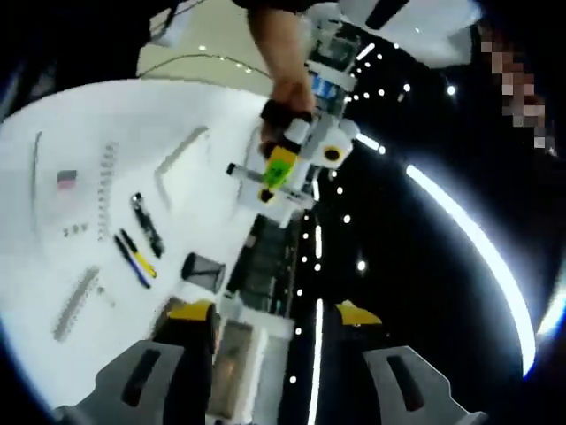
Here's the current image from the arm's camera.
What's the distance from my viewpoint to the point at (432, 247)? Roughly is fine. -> It's 1.68 meters away.
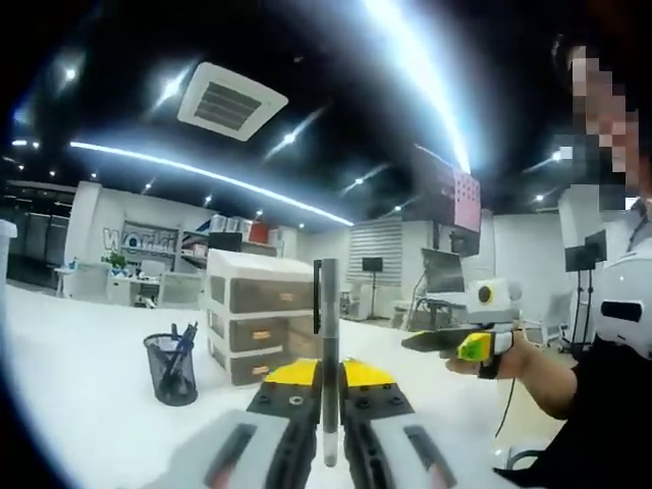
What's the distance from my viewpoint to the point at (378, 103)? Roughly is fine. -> It's 1.86 meters away.
